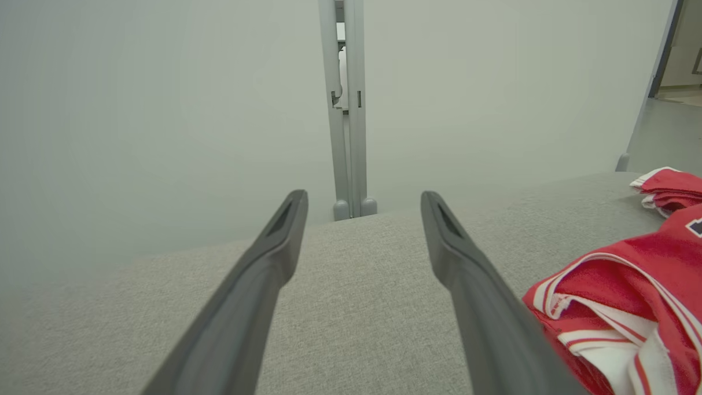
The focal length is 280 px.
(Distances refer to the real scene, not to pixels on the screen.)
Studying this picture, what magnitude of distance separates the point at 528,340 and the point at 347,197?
0.65 m

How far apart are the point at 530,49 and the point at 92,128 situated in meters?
0.94

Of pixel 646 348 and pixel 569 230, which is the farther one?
pixel 569 230

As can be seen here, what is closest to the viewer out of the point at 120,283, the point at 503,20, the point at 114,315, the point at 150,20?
the point at 114,315

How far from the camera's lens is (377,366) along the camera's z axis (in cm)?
19.9

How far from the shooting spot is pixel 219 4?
476 millimetres

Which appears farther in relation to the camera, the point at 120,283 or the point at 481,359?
the point at 120,283

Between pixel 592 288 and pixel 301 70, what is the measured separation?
0.55m

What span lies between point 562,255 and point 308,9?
1.832ft

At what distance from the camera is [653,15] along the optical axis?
0.67m

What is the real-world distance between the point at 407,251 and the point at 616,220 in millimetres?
275

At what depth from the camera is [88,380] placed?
202 millimetres

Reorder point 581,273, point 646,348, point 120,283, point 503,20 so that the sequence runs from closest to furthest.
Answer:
point 646,348, point 581,273, point 120,283, point 503,20

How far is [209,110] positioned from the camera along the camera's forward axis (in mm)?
548

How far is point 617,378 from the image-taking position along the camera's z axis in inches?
6.66

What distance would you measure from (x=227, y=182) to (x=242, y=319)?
0.61 meters

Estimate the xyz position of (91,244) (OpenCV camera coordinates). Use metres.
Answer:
(-0.554, 0.100, 0.599)

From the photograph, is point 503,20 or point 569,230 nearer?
point 569,230

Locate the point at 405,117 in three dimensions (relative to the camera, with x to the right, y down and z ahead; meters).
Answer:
(0.127, -0.185, 0.638)

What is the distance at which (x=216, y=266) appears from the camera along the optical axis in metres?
0.32

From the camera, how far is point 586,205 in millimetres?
380

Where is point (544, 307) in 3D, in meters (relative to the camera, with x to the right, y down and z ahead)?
(0.151, 0.086, 0.218)

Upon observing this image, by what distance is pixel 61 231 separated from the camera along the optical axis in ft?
1.87
